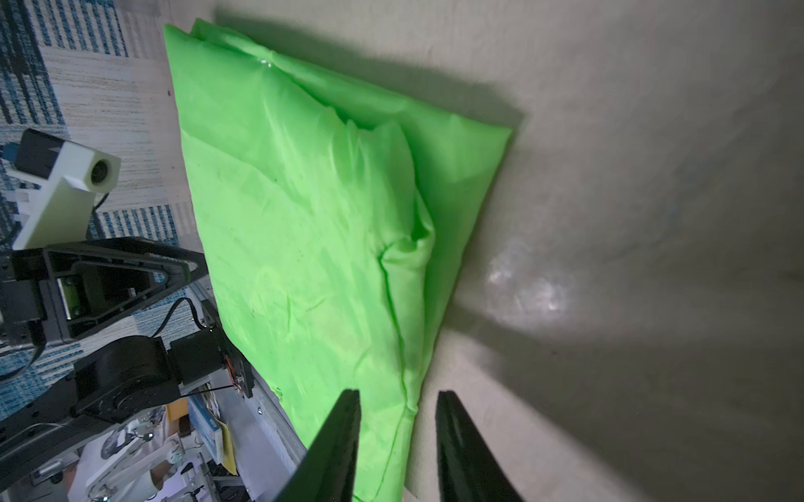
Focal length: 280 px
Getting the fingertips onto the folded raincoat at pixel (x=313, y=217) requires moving 33 mm to the left, 49 mm up and 40 mm forward.
